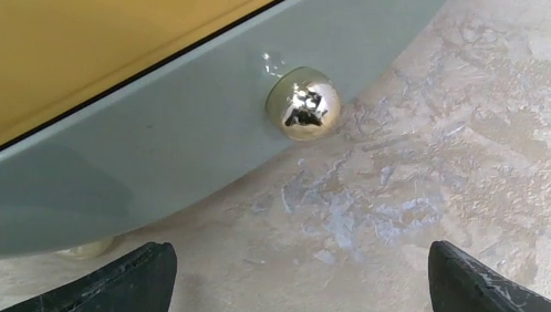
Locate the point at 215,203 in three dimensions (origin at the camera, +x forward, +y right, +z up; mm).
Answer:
(198, -24, -19)

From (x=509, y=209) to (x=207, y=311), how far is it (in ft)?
0.432

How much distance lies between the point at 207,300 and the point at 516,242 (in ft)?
0.417

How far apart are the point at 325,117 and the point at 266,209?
0.063m

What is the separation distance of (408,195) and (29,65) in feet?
0.501

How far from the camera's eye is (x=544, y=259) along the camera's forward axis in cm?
18.5

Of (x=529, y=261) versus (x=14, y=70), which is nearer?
(x=14, y=70)

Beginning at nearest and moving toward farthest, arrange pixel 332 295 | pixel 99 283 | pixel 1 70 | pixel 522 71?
pixel 1 70 → pixel 99 283 → pixel 332 295 → pixel 522 71

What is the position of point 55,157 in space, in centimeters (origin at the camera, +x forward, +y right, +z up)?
(10.8, -4.7, -0.1)

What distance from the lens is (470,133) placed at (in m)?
0.215

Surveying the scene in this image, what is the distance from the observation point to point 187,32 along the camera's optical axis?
0.108 metres

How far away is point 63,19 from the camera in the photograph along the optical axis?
0.087 meters

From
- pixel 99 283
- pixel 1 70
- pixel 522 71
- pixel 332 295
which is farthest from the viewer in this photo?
pixel 522 71

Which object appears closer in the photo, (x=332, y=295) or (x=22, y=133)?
(x=22, y=133)

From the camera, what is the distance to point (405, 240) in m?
0.189

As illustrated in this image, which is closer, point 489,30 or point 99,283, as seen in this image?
point 99,283

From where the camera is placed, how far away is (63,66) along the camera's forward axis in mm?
94

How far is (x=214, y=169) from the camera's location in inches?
6.10

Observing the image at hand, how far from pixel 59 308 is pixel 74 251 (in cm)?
9.5

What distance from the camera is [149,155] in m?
0.128

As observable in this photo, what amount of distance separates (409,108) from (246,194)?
0.087 m

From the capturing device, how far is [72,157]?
111 millimetres

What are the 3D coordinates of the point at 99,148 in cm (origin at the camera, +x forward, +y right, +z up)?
(11.4, -4.0, 0.1)
